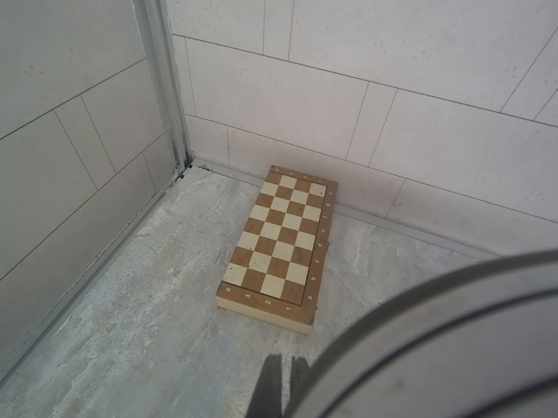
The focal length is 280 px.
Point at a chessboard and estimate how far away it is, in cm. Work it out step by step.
Pixel: (273, 274)
Opposite edges: (240, 234), (324, 258)
Span in the image = √((324 - 240)² + (258 - 234)²) = 87 px
Physical span ≈ 12.0 cm
Distance = focal length · physical span / span in the image = 280 · 12.0 / 87 = 38.6 cm
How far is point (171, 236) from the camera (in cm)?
42.3
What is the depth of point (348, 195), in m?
0.502
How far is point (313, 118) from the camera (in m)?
0.430
